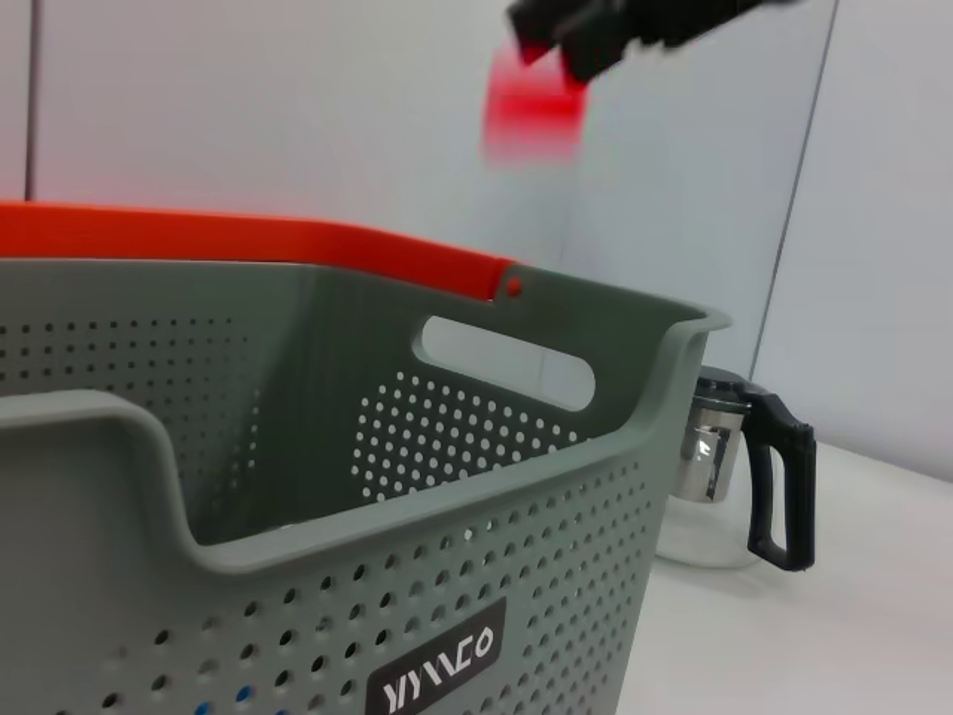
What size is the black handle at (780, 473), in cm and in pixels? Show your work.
Actual size: about 10.9 cm
Edges: (776, 395), (787, 569)
Size in pixels = sqrt((787 - 776)^2 + (569 - 395)^2) = 174 px
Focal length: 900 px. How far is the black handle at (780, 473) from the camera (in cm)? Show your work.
Depth = focal length * actual size / size in pixels = 900 * 10.9 / 174 = 56.4 cm
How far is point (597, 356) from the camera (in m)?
0.42
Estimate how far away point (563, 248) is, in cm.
69.2
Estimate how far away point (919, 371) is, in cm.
91.2
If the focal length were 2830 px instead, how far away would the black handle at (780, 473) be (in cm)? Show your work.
Depth = focal length * actual size / size in pixels = 2830 * 10.9 / 174 = 177.3 cm
